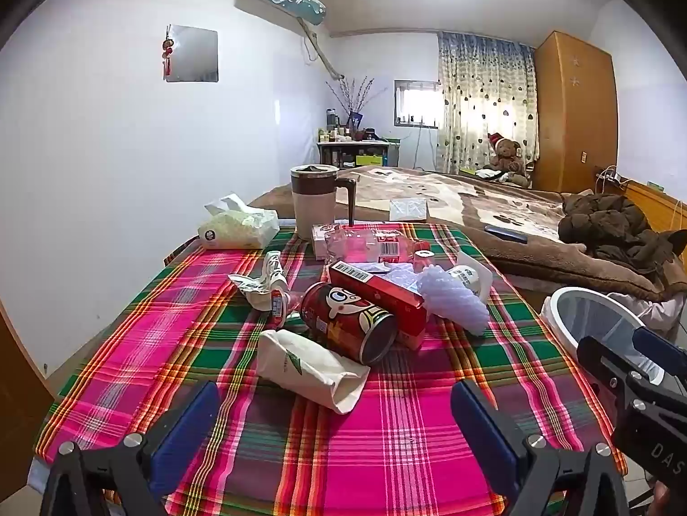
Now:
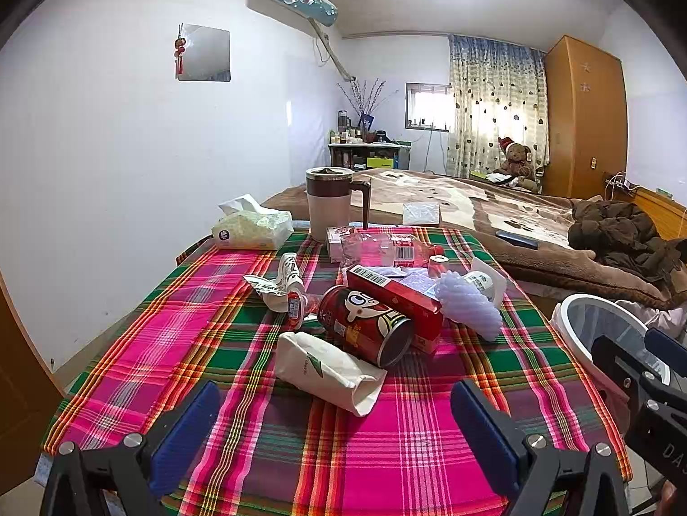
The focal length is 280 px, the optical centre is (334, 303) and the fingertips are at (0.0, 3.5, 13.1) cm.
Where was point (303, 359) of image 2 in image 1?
[282, 357]
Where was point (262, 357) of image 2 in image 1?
[245, 356]
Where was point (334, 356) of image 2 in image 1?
[316, 354]
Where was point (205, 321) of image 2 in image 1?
[190, 321]
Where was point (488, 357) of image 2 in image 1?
[475, 352]
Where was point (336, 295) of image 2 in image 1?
[317, 292]
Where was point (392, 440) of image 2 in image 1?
[375, 437]
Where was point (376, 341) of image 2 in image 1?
[358, 338]
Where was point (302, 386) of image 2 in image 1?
[284, 384]
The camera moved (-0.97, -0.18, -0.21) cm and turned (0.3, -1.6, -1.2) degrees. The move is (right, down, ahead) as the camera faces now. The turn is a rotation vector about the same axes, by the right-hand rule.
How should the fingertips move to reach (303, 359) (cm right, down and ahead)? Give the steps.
Same point in image 1: (282, 357)
Lens distortion: small
With the camera's turn undone = (282, 357) rotated by (-0.3, 1.6, 1.2) degrees = (289, 357)
Shift in x = 289 - 303 = -14 px
Pixels from centre = 289 - 334 = -45 px
Depth = (focal length · move right - pixels from centre · move ahead) / shift = (280 · (-0.97) - (-45) · (-0.21)) / (-14) = (-271.6 - 9.45) / (-14) = -281.05 / (-14) = 20.1 cm
Right of the camera = (x - centre x) · depth / focal length = (303 - 334) · 20.1 / 280 = -2.2 cm
Down from the camera = (y - centre y) · depth / focal length = (359 - 303) · 20.1 / 280 = 4.0 cm
From the fingertips = (right, down, depth) - fingertips = (-2.2, 4.0, 20.1) - (0.0, 3.5, 13.1) = (-2.2, 0.5, 7.0) cm
Between the fingers? no
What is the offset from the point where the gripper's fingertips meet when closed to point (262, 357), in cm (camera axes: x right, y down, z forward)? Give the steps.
Same point in image 1: (245, 356)
Lens distortion: too large to triangulate
Estimated depth ≈ 26.5 cm
Right of the camera ≈ -7.1 cm
Down from the camera ≈ 5.4 cm
From the fingertips = (right, down, depth) - fingertips = (-7.1, 5.4, 26.5) - (0.0, 3.5, 13.1) = (-7.1, 1.9, 13.4) cm
Between the fingers? no
